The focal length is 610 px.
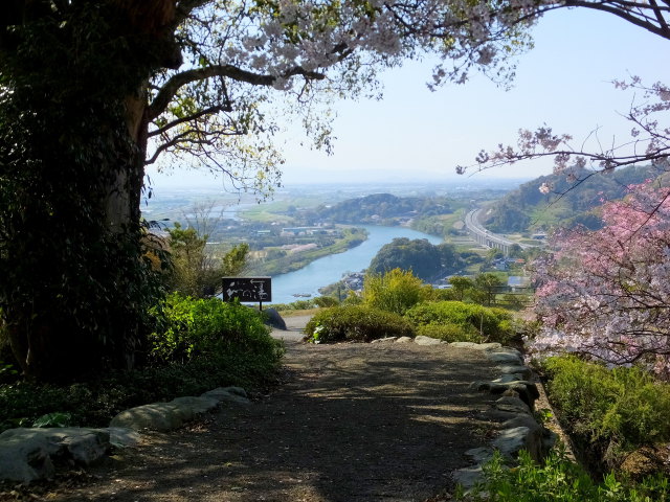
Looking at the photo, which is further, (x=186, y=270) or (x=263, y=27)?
(x=186, y=270)

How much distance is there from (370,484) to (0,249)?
12.5ft

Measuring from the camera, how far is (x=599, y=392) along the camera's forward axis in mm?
6156

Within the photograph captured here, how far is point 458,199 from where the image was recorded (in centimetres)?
4009

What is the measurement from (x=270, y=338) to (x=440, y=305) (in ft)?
14.5

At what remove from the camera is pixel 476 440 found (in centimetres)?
430

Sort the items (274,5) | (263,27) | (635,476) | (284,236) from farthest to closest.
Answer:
(284,236) → (274,5) → (635,476) → (263,27)

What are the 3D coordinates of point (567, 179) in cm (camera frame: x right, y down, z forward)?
(156, -48, 405)

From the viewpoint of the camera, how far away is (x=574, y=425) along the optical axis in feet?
20.3

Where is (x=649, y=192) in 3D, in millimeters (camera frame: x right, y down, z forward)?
(2607, -481, 5023)

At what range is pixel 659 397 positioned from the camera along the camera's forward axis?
5.75 metres

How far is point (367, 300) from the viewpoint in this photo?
12562 millimetres

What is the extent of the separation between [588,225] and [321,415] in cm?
541

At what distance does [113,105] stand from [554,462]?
15.4 ft

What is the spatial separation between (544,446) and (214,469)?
2.55 meters

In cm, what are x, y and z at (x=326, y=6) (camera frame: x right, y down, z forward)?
(-9, -260, 644)

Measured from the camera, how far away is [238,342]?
737 centimetres

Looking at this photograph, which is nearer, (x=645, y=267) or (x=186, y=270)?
(x=645, y=267)

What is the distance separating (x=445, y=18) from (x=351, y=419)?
10.2 ft

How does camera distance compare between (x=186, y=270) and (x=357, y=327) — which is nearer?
(x=357, y=327)

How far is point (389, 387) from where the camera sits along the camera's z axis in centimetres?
619

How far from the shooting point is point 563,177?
480 cm

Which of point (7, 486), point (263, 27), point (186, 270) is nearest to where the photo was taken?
point (7, 486)
